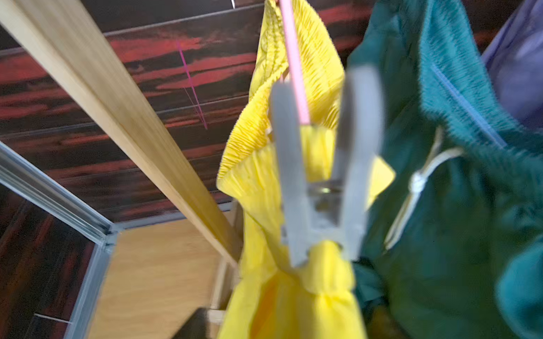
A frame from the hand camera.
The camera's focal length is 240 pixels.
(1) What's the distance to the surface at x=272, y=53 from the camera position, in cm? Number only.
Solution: 21.6
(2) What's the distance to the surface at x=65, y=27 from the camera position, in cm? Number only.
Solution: 16.4
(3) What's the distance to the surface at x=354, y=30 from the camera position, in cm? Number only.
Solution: 32.4
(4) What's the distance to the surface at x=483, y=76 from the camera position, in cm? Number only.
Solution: 16.9
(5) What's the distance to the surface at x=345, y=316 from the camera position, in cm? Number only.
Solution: 7.4
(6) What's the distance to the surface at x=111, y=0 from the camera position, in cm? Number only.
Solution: 28.4
